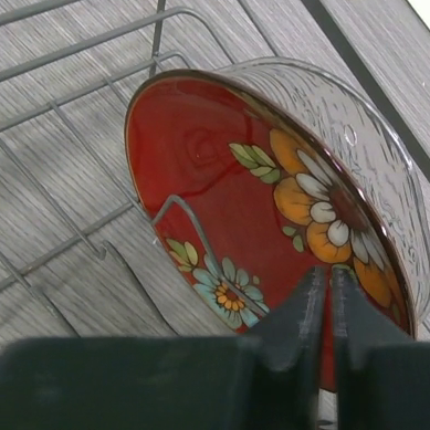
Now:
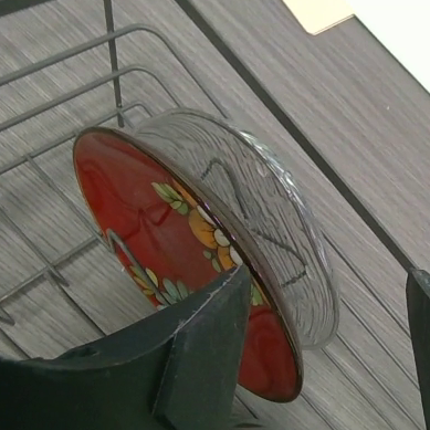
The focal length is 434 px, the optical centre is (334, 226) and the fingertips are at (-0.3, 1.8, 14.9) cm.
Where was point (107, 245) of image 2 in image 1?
[147, 214]
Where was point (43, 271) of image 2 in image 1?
[73, 240]
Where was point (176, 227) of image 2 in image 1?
[253, 197]
